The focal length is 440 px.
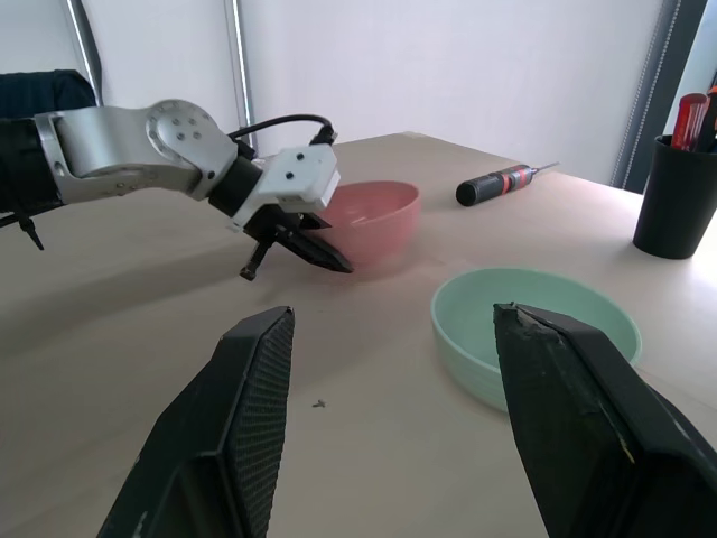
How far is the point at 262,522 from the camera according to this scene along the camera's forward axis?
7.1 cm

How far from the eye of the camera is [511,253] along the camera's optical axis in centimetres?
46.7

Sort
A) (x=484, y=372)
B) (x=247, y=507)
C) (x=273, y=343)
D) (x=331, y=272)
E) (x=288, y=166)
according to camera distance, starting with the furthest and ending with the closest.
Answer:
1. (x=331, y=272)
2. (x=288, y=166)
3. (x=484, y=372)
4. (x=273, y=343)
5. (x=247, y=507)

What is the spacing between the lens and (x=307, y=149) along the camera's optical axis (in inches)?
13.24

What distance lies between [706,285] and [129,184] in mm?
510

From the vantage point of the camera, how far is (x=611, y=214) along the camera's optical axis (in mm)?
567

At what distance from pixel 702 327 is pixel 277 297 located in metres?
0.354

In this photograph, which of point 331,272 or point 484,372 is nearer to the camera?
point 484,372

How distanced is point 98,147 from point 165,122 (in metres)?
0.049

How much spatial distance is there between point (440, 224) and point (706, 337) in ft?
0.910

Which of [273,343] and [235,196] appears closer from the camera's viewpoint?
[273,343]

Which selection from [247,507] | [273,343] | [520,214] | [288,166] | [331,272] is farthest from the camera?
[520,214]

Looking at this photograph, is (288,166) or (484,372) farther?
(288,166)

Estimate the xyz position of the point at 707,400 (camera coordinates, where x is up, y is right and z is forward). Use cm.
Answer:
(-8.6, 23.3, 28.7)

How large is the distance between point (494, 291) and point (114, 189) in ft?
0.953

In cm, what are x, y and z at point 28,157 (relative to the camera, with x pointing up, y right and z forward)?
(7.1, -20.6, 27.6)

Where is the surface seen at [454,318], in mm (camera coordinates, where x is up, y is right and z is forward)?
(-36, 74, 321)

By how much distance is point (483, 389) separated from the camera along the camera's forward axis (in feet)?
0.876

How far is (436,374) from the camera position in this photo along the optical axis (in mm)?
308

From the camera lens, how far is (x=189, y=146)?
0.321 metres

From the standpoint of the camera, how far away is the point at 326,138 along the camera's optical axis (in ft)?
1.194

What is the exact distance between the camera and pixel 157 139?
30.8 centimetres

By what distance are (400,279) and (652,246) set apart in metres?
0.281
